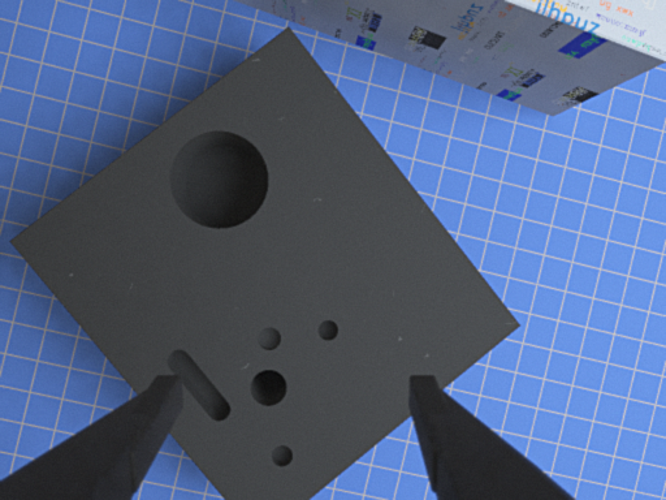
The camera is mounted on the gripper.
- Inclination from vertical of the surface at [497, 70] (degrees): 0 deg
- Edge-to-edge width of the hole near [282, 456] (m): 0.010 meters
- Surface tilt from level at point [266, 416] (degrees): 0 deg
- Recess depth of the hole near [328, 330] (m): 0.008 meters
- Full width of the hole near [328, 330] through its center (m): 0.010 meters
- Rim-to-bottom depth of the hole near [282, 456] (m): 0.007 meters
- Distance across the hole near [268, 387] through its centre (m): 0.018 meters
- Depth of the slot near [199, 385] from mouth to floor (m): 0.012 meters
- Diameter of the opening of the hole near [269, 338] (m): 0.011 meters
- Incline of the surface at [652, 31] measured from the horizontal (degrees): 0 deg
